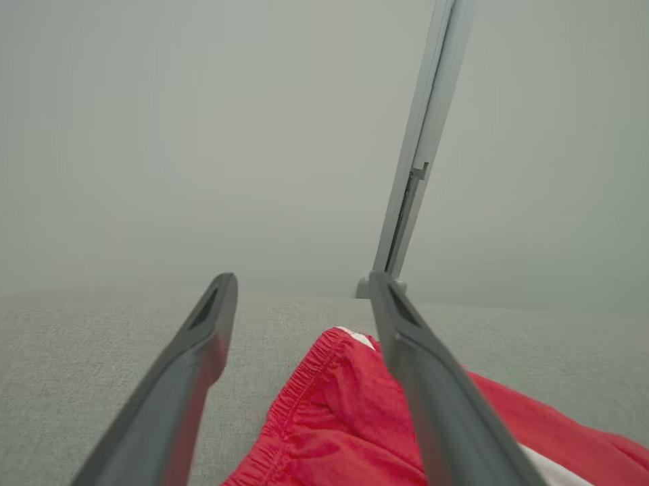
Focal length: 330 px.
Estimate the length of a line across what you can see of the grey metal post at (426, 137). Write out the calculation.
True size ≈ 6.8 cm
Opposite edges: (405, 132), (439, 141)
Size in pixels = √((439 − 405)² + (141 − 132)²) = 35 px
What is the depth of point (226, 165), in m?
0.629
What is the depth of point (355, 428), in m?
0.233
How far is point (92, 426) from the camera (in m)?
0.213
